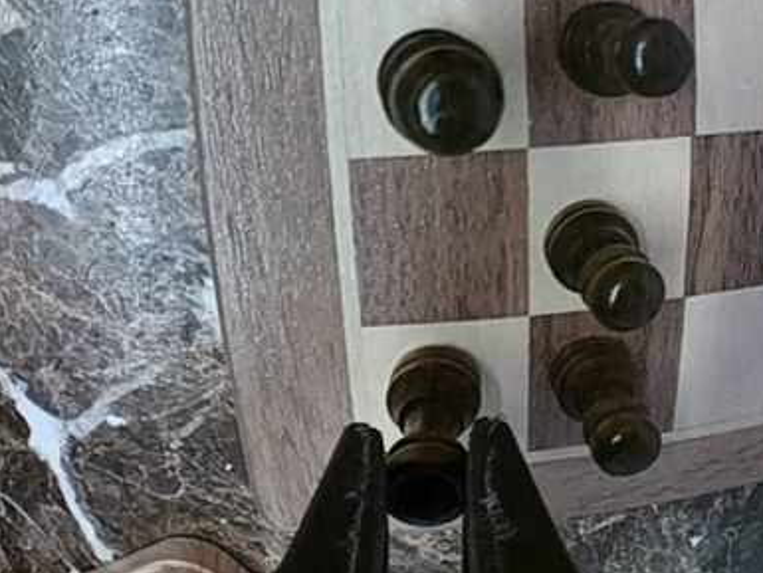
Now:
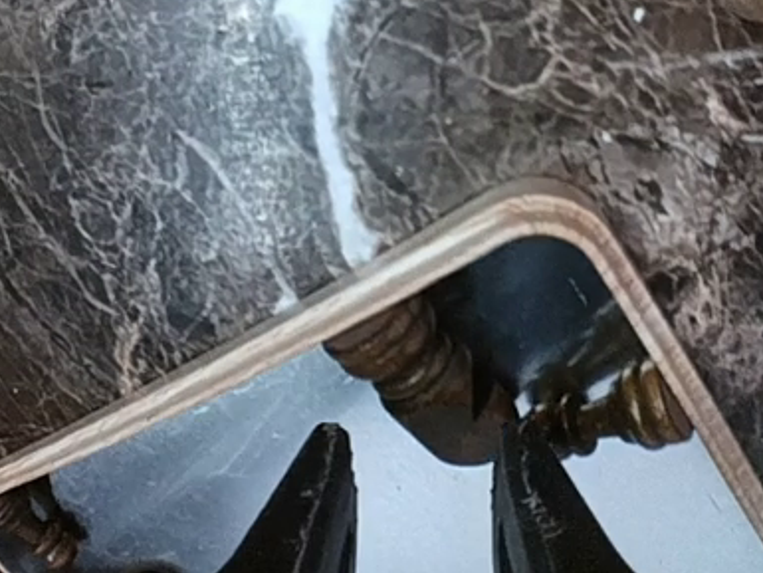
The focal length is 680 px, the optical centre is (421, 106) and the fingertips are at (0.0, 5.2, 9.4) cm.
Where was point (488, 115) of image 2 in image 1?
[154, 506]
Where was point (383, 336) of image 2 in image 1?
out of view
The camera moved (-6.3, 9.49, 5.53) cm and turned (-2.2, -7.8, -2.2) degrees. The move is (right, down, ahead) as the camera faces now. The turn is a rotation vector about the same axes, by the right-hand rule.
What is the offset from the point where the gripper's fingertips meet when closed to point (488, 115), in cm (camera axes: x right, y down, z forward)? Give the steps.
In image 1: (154, 506)
Lens distortion: too large to triangulate
Depth ≈ 10.5 cm
Right of the camera = (x - centre x) · depth / focal length = (488 - 421) · 10.5 / 680 = 1.0 cm
Down from the camera = (y - centre y) · depth / focal length = (115 - 106) · 10.5 / 680 = 0.1 cm
From the fingertips = (right, down, depth) - fingertips = (1.0, 0.1, 10.5) - (0.0, 5.2, 9.4) = (1.0, -5.1, 1.1) cm
Between the fingers? no
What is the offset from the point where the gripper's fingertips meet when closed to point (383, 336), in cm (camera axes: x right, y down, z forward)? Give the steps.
In image 1: out of view, so can't triangulate
Depth ≈ 9.5 cm
Right of the camera = (x - centre x) · depth / focal length = (383 - 421) · 9.5 / 680 = -0.5 cm
Down from the camera = (y - centre y) · depth / focal length = (336 - 106) · 9.5 / 680 = 3.2 cm
From the fingertips = (right, down, depth) - fingertips = (-0.5, 3.2, 9.5) - (0.0, 5.2, 9.4) = (-0.5, -2.0, 0.1) cm
Between the fingers? maybe
